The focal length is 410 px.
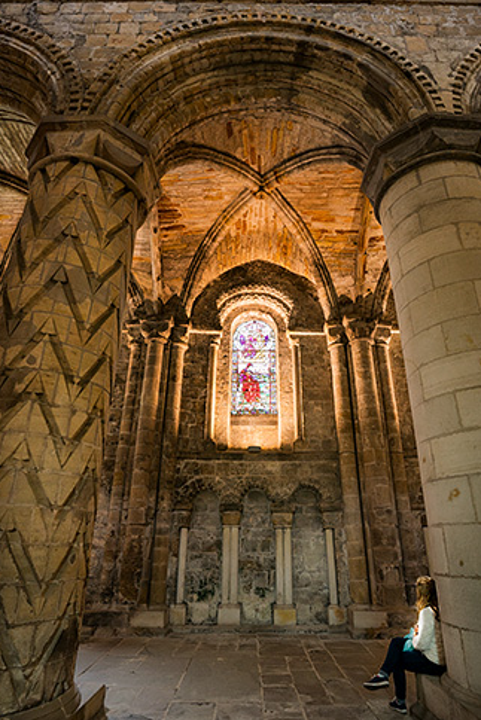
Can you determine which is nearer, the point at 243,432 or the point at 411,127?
the point at 411,127

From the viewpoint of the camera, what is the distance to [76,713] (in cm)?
252

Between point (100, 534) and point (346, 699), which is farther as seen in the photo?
point (100, 534)

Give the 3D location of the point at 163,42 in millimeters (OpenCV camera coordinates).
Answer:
(-866, -3572, 4632)

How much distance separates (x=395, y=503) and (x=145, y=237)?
6.58 meters

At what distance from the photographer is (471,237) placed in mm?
3144

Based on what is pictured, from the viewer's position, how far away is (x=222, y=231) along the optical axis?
847cm

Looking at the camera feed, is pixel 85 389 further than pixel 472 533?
Yes

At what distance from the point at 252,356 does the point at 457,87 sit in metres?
6.09

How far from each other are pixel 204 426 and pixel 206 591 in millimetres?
2889

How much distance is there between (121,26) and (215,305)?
211 inches

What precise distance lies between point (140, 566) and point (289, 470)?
3.04 meters

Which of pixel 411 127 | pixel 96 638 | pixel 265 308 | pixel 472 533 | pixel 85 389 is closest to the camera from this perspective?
pixel 472 533

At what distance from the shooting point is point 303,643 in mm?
5715

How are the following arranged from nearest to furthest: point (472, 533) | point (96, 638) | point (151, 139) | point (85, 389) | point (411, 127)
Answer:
1. point (472, 533)
2. point (85, 389)
3. point (411, 127)
4. point (151, 139)
5. point (96, 638)

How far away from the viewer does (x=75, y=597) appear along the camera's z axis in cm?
270

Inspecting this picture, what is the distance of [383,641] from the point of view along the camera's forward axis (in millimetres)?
5757

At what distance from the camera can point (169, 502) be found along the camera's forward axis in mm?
7178

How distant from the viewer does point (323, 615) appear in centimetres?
692

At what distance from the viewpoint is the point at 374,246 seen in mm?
8031

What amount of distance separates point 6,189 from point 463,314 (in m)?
7.46

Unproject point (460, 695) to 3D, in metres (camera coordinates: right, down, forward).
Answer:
(1.28, 1.95, 2.34)

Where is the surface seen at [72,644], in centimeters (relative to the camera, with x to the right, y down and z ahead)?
(-107, 182, 265)
